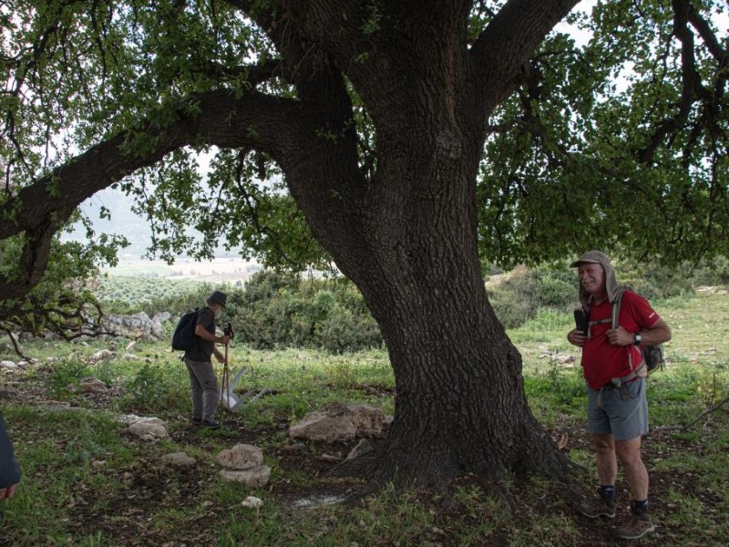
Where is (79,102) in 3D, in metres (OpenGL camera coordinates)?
(-4.08, 2.45, -8.76)

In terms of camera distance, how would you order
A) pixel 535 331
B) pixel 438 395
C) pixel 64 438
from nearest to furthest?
pixel 438 395
pixel 64 438
pixel 535 331

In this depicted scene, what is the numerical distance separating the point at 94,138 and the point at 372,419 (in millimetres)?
5594

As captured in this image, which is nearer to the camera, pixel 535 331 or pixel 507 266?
pixel 507 266

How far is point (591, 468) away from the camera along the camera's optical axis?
5812 millimetres

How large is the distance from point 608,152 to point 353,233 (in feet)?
13.0

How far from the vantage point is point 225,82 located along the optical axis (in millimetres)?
6650

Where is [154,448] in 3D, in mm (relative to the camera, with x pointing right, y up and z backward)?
(-2225, -1849, -6473)

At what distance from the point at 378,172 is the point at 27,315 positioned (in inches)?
337

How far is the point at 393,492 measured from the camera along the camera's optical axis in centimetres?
496

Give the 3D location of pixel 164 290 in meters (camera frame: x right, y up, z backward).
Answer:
(-13.16, -1.11, -40.20)

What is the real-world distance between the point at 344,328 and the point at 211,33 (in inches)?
562

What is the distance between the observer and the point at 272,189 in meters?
10.0

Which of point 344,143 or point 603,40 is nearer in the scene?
point 344,143

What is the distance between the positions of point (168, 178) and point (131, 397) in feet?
11.1

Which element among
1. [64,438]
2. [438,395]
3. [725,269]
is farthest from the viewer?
[725,269]

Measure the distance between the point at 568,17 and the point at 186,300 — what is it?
1865 centimetres

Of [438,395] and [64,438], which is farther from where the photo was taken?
[64,438]

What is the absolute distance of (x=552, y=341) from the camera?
19728 mm

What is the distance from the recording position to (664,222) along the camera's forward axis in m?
7.47

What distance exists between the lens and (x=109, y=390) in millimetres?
10283

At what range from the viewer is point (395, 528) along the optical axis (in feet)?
14.9

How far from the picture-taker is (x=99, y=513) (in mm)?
4844
